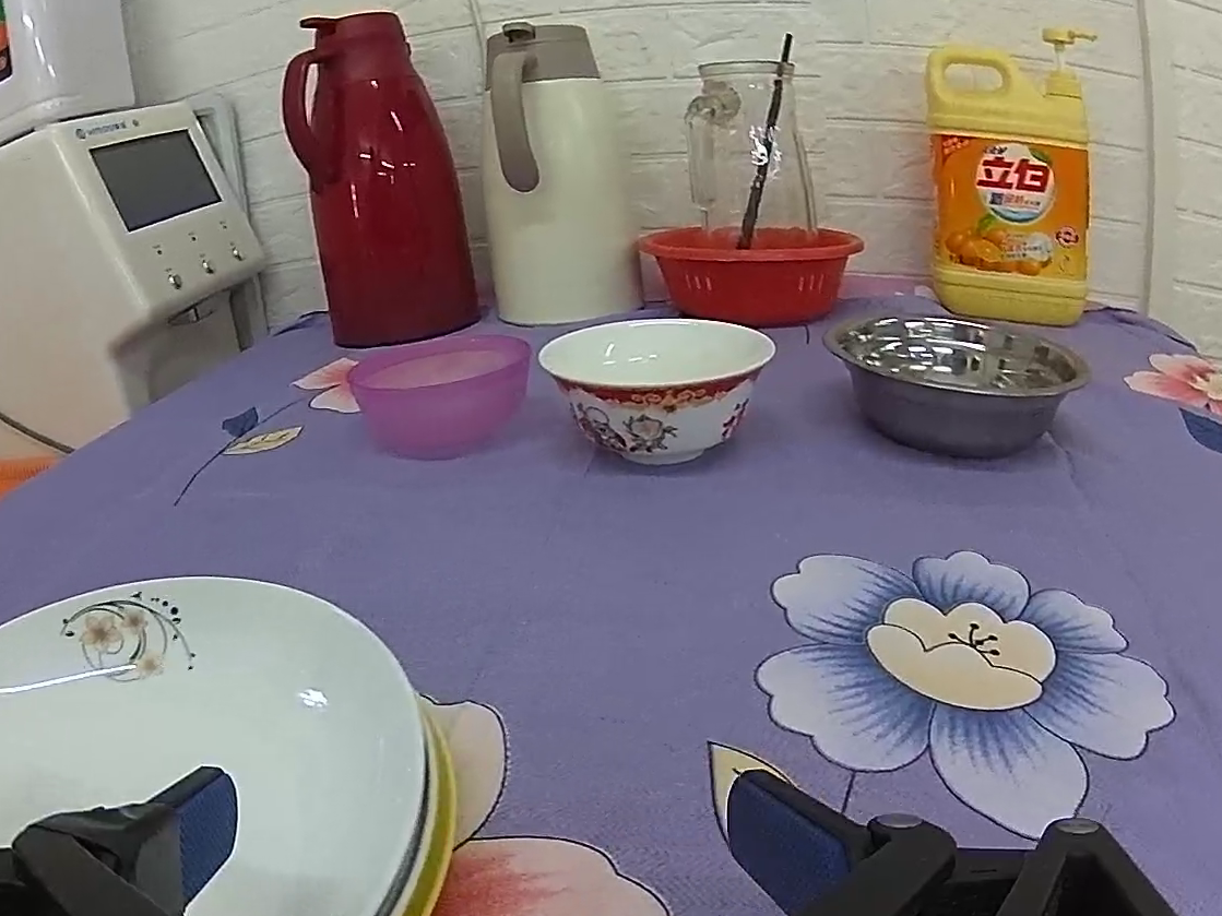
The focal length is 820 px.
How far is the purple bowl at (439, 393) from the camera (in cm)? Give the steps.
Real size ≈ 8.6 cm
Edge pixels: (361, 415), (527, 383)
Size in the image = √((527 - 361)² + (415 - 383)²) = 169 px
Depth = focal length · real size / size in the image = 820 · 8.6 / 169 = 41.7 cm
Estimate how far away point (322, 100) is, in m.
0.601
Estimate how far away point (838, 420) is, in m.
0.398
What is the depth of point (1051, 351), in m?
0.339
